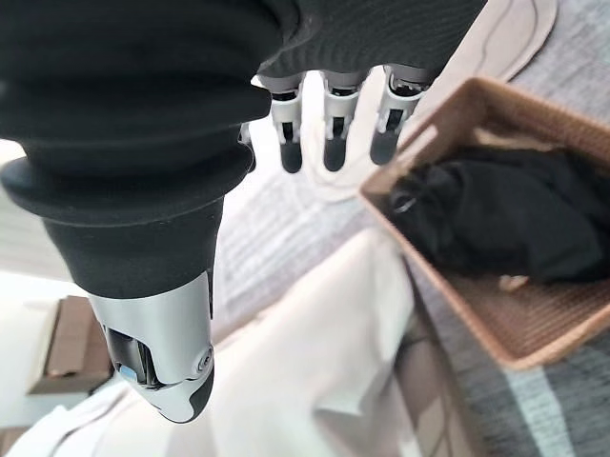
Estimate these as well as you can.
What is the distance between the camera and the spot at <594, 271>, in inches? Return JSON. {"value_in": 14.7}
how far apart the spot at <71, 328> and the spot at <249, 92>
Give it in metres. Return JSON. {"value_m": 2.163}
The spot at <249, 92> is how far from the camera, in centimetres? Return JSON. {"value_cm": 6.3}
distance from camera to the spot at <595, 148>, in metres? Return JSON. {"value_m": 0.397}
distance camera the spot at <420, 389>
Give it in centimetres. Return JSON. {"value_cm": 41.5}
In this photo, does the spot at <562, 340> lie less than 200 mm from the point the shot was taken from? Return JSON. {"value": false}
